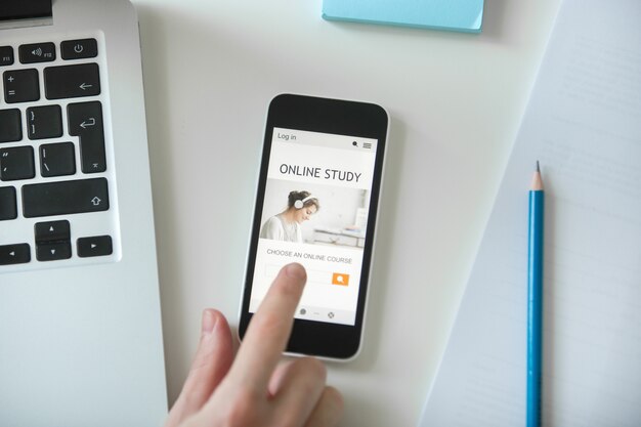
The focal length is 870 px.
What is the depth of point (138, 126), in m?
0.409
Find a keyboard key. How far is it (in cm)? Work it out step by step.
Location: (65, 198)
Endpoints: (23, 202), (108, 194)
Span in the image = √((108 - 23)² + (202 - 194)²) = 85 px
Physical span ≈ 3.9 cm
Depth = focal length · physical span / span in the image = 870 · 3.9 / 85 = 39.9 cm
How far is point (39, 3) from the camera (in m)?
0.405
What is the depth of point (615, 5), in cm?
42.5
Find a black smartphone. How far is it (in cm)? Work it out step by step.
Location: (318, 217)
Endpoints: (312, 354), (325, 98)
Span in the image = √((325 - 312)² + (354 - 98)²) = 256 px
Physical span ≈ 12.3 cm
Depth = focal length · physical span / span in the image = 870 · 12.3 / 256 = 41.8 cm
